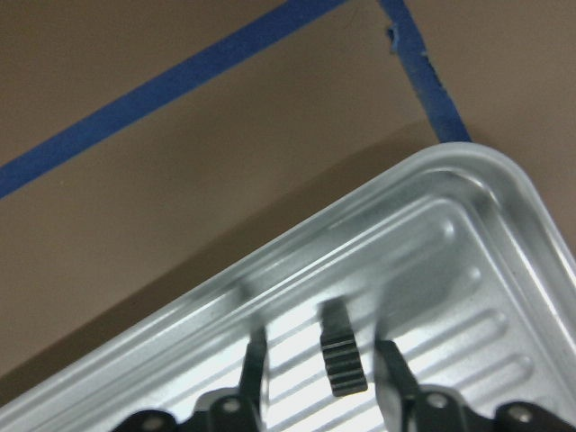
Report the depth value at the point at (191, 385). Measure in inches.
Its depth is about 6.2 in.
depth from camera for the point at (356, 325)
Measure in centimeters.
Estimated at 15.2 cm.
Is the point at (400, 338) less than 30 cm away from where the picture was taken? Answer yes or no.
Yes
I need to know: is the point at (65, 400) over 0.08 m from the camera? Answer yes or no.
Yes
